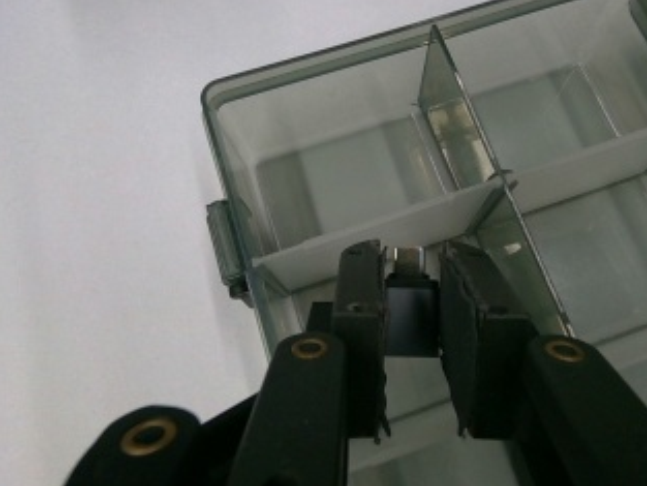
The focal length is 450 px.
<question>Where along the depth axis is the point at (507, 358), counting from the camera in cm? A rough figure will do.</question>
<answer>Roughly 7 cm</answer>
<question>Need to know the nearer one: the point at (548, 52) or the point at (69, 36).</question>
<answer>The point at (548, 52)</answer>
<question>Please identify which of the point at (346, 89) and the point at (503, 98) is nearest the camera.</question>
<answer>The point at (346, 89)</answer>
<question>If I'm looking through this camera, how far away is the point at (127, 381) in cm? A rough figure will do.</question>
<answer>Roughly 14 cm</answer>
